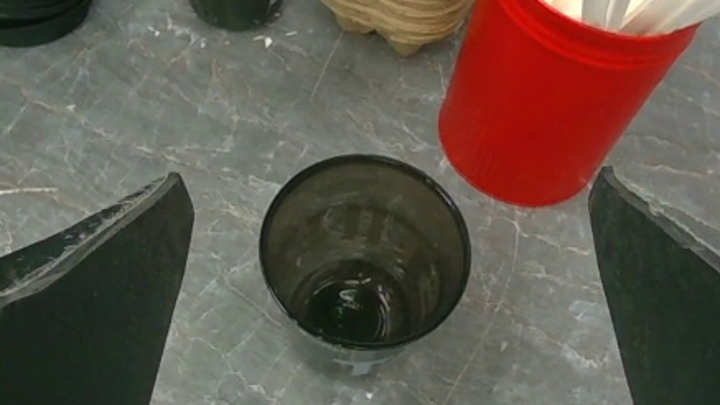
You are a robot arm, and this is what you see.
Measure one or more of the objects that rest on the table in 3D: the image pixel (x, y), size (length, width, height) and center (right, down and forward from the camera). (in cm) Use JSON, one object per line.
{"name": "black plastic cup", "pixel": [368, 256], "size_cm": [8.7, 8.5, 9.3], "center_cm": [0.1, 3.9, 34.7]}

